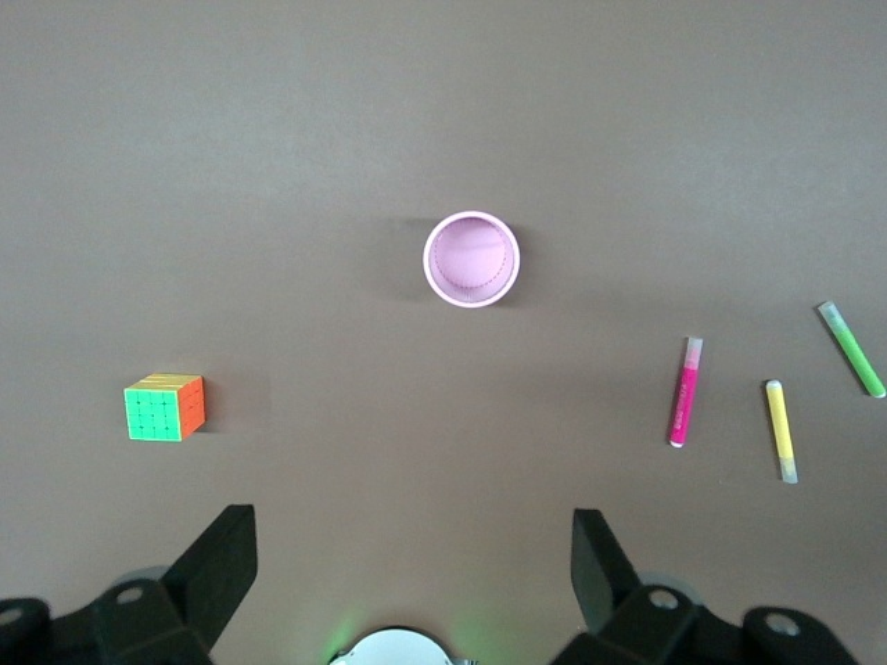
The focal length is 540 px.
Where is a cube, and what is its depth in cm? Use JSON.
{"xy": [164, 405], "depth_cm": 57.8}
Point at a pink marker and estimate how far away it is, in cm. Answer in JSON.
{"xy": [695, 345], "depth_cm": 61.0}
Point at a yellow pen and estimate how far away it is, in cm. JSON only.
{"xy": [774, 388], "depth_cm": 61.3}
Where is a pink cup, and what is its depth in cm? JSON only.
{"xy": [473, 255], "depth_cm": 58.9}
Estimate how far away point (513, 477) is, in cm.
65.1
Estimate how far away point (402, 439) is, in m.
0.643
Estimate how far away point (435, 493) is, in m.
0.658
